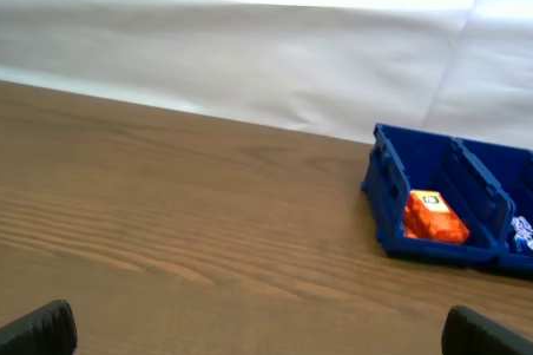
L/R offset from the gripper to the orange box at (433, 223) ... right: 16 centimeters
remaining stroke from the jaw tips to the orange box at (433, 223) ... 25 centimeters
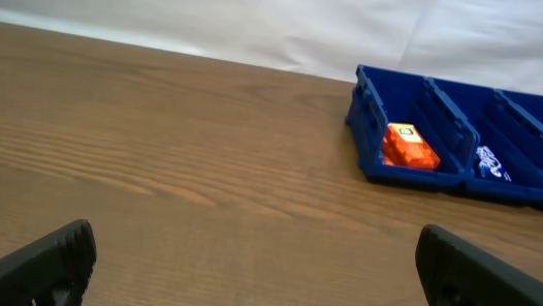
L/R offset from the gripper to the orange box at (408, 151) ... right: 16 centimeters
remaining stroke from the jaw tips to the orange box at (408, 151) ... 26 centimeters
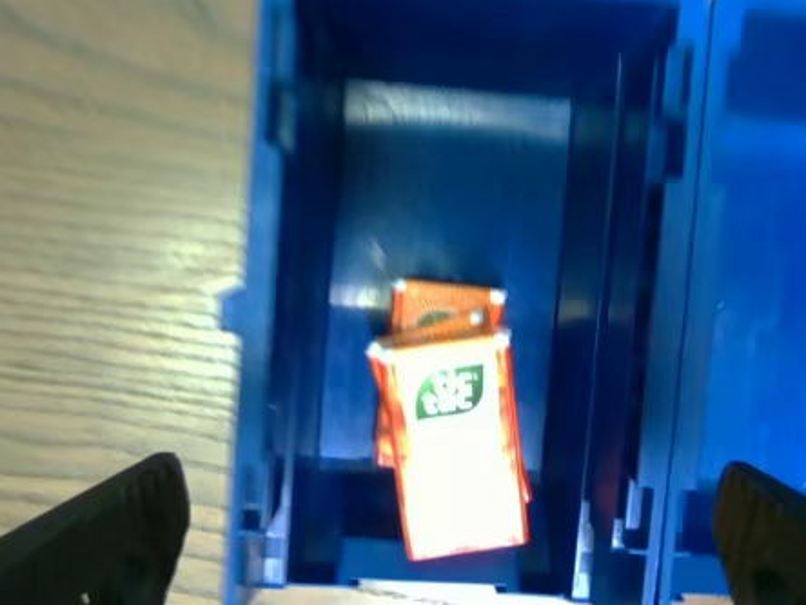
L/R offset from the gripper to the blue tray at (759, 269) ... right: 11 centimeters
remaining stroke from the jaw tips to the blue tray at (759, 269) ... 13 centimeters
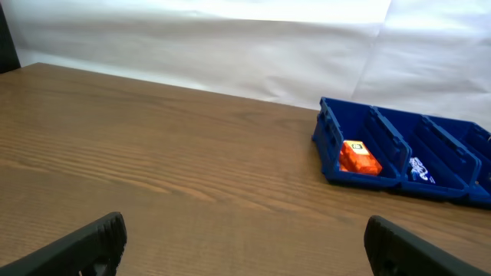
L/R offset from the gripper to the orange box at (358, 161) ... right: 16 centimeters
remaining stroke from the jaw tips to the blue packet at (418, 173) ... 27 centimeters
